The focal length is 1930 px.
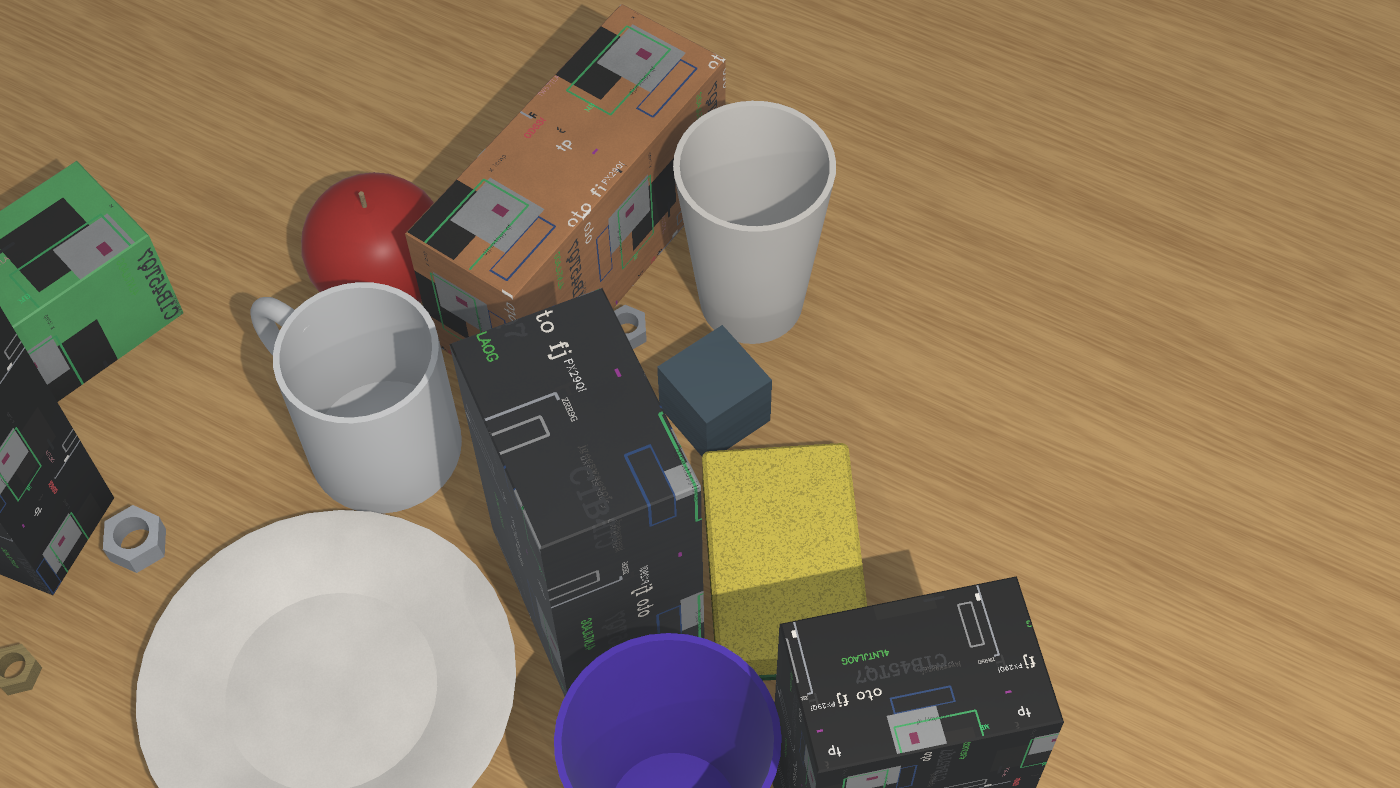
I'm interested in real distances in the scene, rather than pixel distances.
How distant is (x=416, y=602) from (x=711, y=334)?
7.48 inches

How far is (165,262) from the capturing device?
39.61 inches

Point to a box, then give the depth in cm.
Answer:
(569,183), 90.7 cm

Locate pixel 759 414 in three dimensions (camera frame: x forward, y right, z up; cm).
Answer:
(94.0, 2.9, -1.0)

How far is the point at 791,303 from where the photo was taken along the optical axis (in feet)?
3.122

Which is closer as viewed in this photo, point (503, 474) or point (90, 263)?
point (503, 474)

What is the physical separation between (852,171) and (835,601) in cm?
26.6

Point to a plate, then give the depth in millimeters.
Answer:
(328, 662), 888 millimeters

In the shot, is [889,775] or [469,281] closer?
[889,775]

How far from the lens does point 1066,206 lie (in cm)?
101.8

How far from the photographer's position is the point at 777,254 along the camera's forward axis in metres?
0.895

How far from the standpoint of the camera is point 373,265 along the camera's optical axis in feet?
3.069

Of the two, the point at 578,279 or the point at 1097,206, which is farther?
the point at 1097,206

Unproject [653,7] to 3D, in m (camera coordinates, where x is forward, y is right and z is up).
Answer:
(1.091, -0.026, 0.219)

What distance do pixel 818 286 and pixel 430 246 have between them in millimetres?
213

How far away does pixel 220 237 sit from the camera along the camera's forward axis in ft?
3.326

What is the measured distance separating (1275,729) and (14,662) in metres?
0.579

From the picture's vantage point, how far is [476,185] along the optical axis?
2.977ft

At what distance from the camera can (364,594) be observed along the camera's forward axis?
90.5cm
